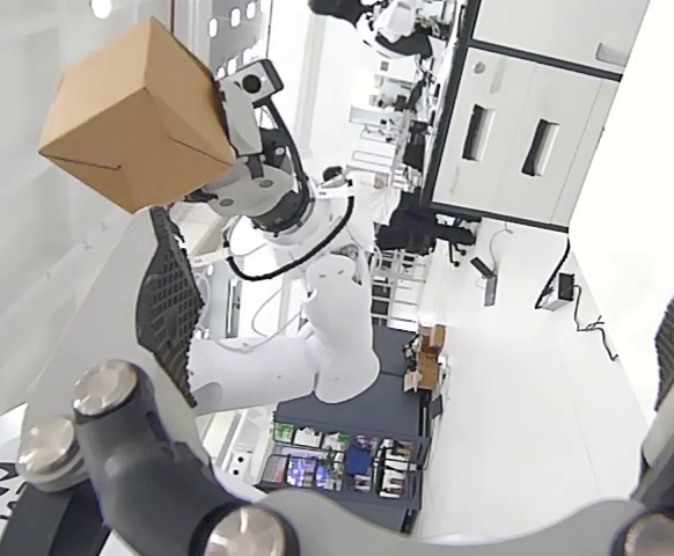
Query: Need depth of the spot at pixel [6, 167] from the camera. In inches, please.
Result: 184.6 in
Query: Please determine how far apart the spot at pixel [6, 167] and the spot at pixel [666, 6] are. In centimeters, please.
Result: 506.0 cm
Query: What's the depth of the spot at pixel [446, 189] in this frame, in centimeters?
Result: 120.7 cm
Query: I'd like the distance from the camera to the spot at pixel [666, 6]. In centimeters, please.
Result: 57.9 cm
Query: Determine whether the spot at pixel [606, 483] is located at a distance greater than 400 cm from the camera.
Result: no
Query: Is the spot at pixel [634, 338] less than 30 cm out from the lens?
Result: no
